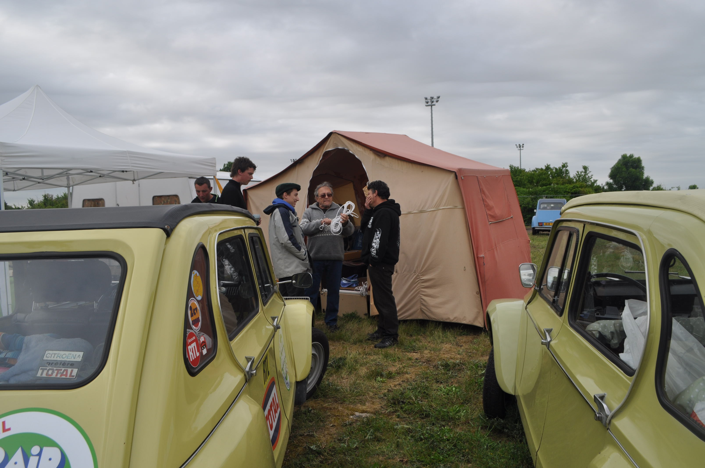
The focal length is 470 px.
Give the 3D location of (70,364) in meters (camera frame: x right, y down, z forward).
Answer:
(-0.88, 0.41, 1.49)

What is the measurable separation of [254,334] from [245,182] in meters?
4.30

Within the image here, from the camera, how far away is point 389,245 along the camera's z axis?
5.72 meters

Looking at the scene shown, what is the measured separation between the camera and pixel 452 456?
133 inches

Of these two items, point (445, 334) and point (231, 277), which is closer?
point (231, 277)

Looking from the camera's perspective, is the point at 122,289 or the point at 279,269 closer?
the point at 122,289

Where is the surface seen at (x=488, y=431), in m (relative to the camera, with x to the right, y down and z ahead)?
(1.03, 1.51, 3.61)

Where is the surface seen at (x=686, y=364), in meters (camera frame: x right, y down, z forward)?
(0.95, 0.37, 1.35)

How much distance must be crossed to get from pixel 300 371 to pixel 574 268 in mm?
1880

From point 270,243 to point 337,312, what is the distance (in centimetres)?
146

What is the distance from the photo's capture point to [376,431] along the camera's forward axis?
12.3ft

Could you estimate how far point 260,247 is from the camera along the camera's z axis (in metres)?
3.16

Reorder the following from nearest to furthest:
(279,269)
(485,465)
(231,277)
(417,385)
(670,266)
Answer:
(670,266) < (231,277) < (485,465) < (417,385) < (279,269)

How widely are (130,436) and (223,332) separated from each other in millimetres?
570

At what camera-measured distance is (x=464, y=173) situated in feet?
20.8

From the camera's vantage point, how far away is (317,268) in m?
6.32

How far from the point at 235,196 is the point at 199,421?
4948mm

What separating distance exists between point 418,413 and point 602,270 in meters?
2.33

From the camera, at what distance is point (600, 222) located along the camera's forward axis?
6.59 feet

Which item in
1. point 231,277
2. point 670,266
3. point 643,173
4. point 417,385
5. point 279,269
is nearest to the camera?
point 670,266

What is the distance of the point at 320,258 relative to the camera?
20.5 feet

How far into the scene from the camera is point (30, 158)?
6035 mm

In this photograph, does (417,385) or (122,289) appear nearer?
(122,289)
